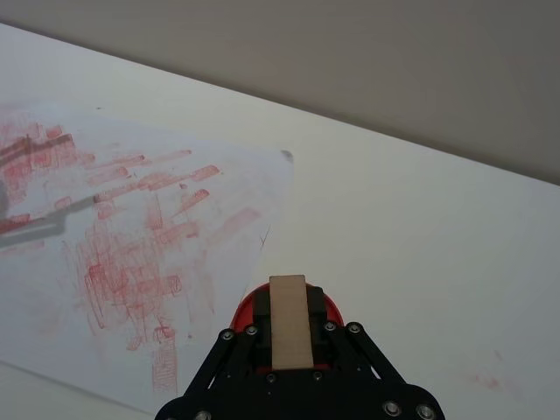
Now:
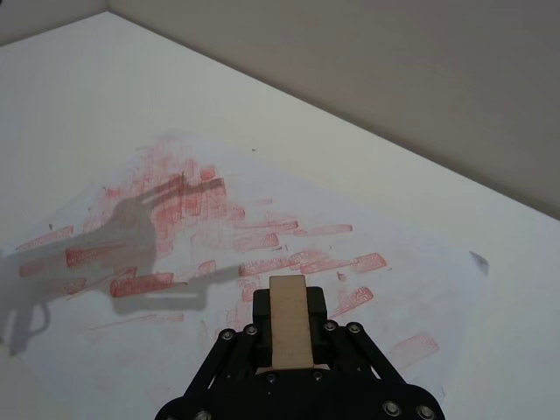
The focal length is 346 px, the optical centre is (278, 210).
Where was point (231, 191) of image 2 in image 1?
[78, 142]
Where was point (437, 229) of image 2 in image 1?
[258, 141]
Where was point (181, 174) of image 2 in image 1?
[26, 136]
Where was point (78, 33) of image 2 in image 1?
out of view
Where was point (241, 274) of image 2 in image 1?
[95, 201]
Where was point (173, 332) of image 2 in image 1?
[36, 255]
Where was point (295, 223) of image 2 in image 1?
[141, 157]
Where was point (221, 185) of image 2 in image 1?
[69, 140]
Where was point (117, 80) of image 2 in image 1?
out of view
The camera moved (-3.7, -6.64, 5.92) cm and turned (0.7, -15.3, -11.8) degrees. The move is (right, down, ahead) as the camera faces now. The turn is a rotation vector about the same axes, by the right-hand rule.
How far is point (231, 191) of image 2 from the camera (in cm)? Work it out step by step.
In image 1: (78, 142)
Lens distortion: small
With the camera's turn undone = (78, 142) rotated by (-0.7, 15.3, 11.8) degrees = (202, 126)
Parallax in y = 126 - 191 = -65 px
Pixels from centre = 126 - 210 = -84 px
Depth = (focal length * move down - pixels from centre * move ahead) / parallax = (346 * (-6.64) - (-84) * 5.92) / (-65) = (-2297.44 - (-497.28)) / (-65) = -1800.16 / (-65) = 27.7 cm
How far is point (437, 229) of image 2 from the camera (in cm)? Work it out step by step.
In image 1: (258, 141)
Lens distortion: small
With the camera's turn undone = (258, 141) rotated by (-0.7, 15.3, 11.8) degrees = (365, 151)
Parallax in y = 151 - 229 = -78 px
Pixels from centre = 151 - 210 = -59 px
Depth = (focal length * move down - pixels from centre * move ahead) / parallax = (346 * (-6.64) - (-59) * 5.92) / (-78) = (-2297.44 - (-349.28)) / (-78) = -1948.16 / (-78) = 25.0 cm
